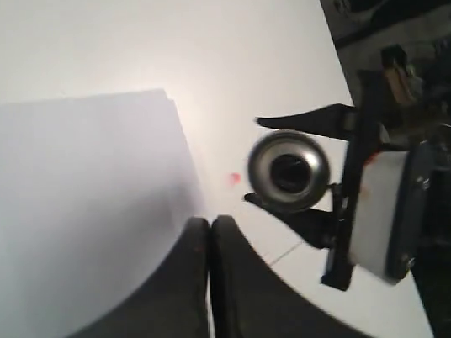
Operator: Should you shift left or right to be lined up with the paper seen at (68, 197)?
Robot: left
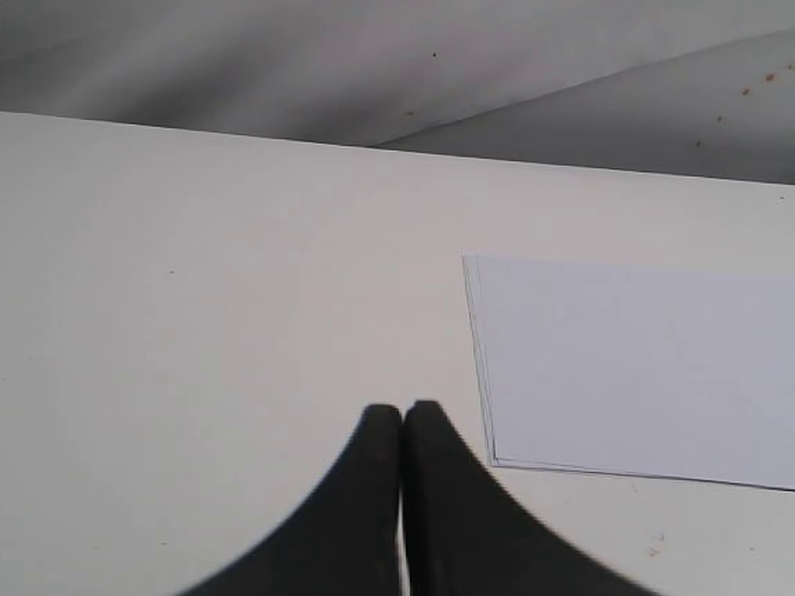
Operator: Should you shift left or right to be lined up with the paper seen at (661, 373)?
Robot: right
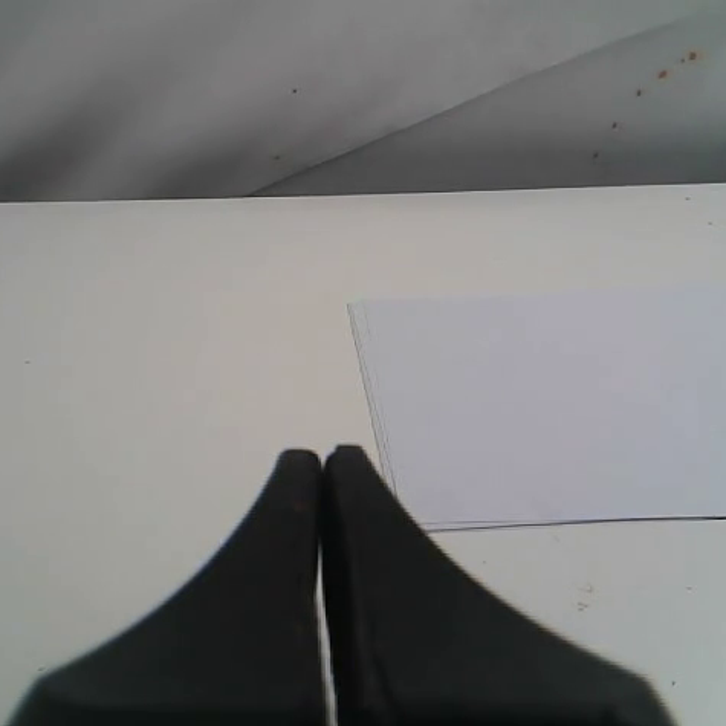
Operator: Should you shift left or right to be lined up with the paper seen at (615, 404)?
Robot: right
